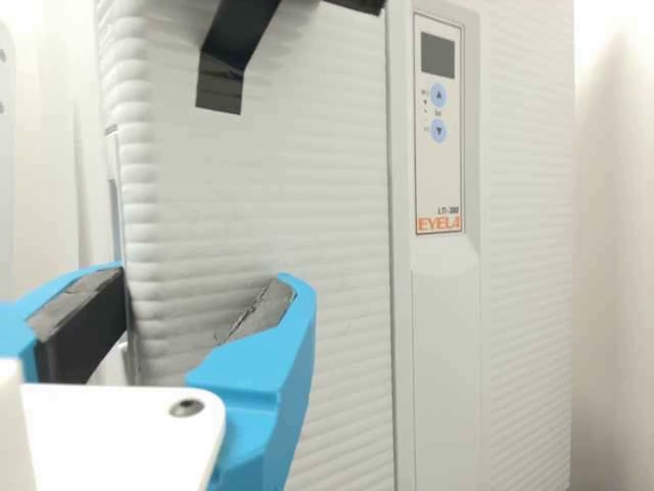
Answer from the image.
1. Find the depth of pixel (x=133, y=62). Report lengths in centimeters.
approx. 14.1 centimeters
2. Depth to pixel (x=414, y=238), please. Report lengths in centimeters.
approx. 21.0 centimeters
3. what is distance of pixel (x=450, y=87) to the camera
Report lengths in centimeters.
approx. 21.7 centimeters
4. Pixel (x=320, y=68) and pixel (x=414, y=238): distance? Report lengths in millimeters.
approx. 87 millimeters
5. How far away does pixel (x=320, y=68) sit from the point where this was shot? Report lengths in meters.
approx. 0.176 meters
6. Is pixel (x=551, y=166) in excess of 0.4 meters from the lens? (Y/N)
N
